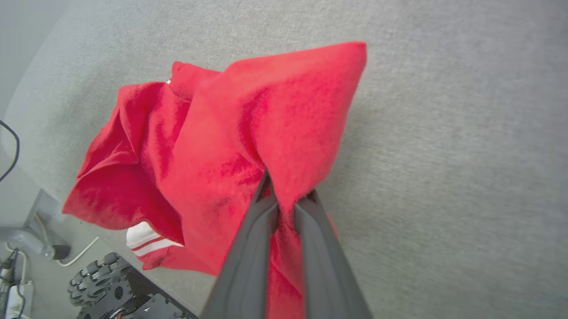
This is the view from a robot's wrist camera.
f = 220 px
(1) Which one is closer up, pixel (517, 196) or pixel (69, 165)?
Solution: Pixel (517, 196).
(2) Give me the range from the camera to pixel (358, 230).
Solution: Around 14.6 cm.
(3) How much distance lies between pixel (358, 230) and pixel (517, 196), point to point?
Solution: Around 9.5 cm.
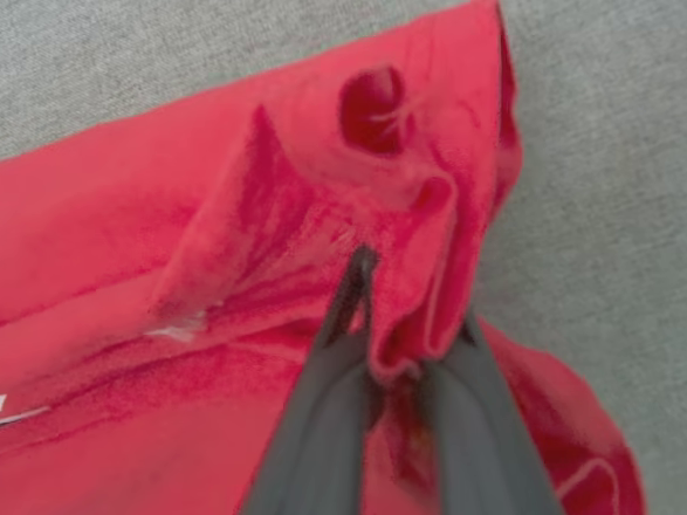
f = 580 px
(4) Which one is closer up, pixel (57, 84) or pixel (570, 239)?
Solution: Pixel (570, 239).
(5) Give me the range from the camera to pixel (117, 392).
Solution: Around 17.7 cm.
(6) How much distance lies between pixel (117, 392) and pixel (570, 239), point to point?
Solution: Around 13.7 cm.
